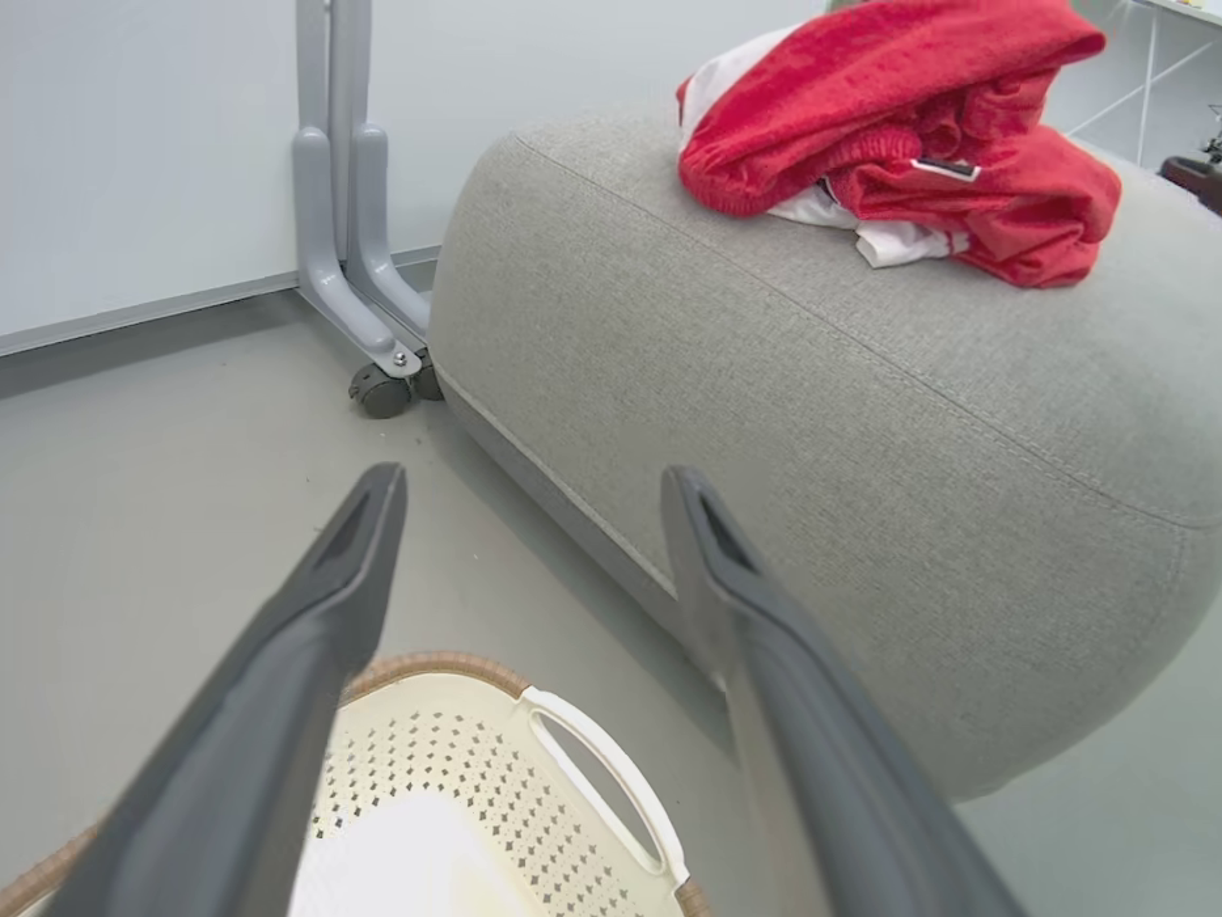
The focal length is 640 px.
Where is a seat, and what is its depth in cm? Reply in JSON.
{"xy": [858, 394], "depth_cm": 33.9}
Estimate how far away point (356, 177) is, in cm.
69.5
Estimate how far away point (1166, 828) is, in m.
0.52
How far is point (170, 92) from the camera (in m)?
0.54
